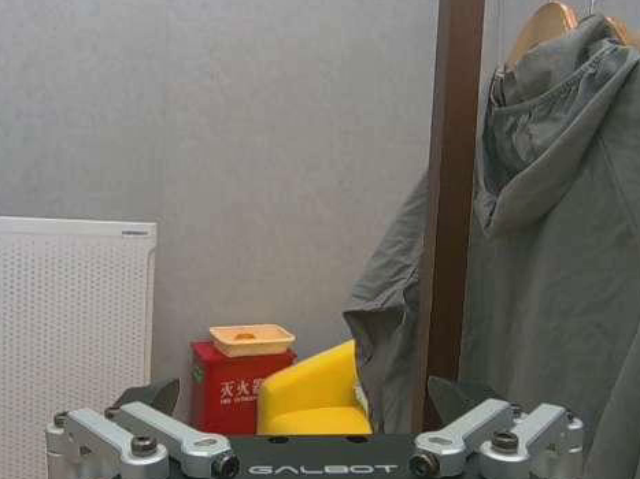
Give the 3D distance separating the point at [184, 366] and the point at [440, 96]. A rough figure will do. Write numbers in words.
one hundred sixty-three centimetres
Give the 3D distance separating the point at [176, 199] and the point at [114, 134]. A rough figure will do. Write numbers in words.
thirty centimetres
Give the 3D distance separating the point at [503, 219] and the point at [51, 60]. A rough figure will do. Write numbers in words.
one hundred sixty-six centimetres
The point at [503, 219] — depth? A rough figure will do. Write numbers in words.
fifty-seven centimetres
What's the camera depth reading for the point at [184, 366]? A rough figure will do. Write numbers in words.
one hundred ninety-eight centimetres
